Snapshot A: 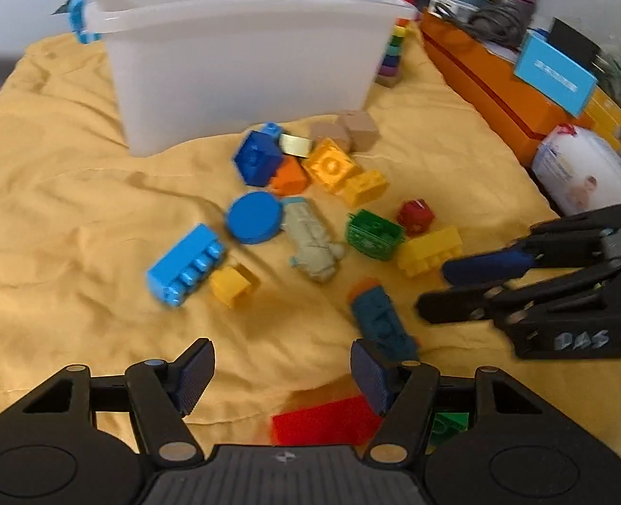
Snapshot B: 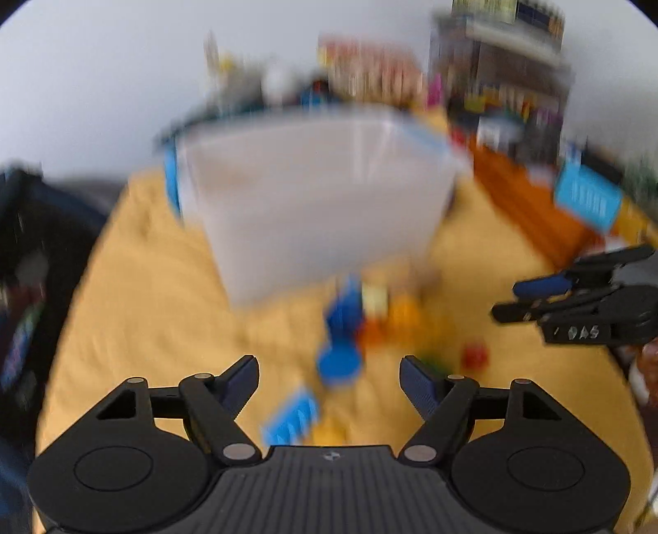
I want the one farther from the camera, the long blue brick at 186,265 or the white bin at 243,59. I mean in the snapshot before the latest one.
the white bin

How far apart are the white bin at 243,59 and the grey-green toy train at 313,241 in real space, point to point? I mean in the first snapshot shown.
around 5.5 inches

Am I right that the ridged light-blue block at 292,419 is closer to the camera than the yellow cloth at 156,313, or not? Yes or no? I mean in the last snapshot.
yes

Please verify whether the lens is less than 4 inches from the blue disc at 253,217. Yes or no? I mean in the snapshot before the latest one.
no

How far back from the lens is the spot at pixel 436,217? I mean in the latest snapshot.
around 11.8 inches

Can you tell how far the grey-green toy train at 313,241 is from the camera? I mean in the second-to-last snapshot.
around 8.8 inches

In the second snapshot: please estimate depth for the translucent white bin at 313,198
around 7.7 inches

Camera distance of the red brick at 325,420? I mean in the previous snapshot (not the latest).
around 6.2 inches

